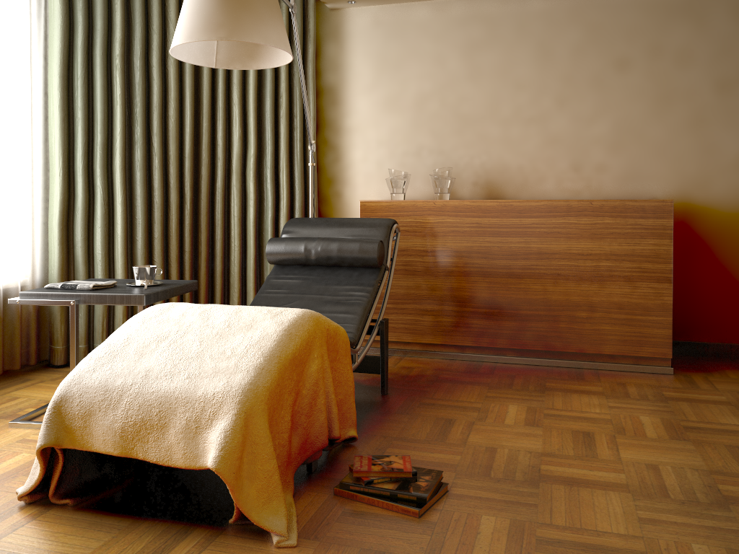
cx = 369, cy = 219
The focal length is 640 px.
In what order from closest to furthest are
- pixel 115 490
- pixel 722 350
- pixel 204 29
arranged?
pixel 115 490 < pixel 204 29 < pixel 722 350

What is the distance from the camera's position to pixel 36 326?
329 centimetres

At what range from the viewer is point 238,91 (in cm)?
381

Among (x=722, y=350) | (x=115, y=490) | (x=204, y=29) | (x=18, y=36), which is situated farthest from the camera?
(x=722, y=350)

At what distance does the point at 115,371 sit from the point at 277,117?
2.40m

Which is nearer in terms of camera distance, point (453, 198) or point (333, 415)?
point (333, 415)

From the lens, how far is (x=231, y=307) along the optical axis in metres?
2.12

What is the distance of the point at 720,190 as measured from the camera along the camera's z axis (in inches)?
141

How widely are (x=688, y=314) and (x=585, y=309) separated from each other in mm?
729

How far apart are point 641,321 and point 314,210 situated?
5.96 feet

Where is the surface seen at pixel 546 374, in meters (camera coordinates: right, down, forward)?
(0.91, 0.79, 3.27)

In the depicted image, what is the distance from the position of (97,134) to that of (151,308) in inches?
64.1

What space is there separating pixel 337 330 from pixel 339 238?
79 centimetres

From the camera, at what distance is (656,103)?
3.66 meters

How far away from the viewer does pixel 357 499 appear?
183cm

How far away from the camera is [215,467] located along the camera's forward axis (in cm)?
154

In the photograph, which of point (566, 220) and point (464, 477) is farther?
point (566, 220)

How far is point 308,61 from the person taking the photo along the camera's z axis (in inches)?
158

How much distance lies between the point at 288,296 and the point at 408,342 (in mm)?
1037

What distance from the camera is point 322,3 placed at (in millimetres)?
4233

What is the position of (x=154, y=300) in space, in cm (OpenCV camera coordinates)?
(-83, 31, 247)

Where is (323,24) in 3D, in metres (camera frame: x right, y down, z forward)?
(-0.30, -1.30, 4.23)
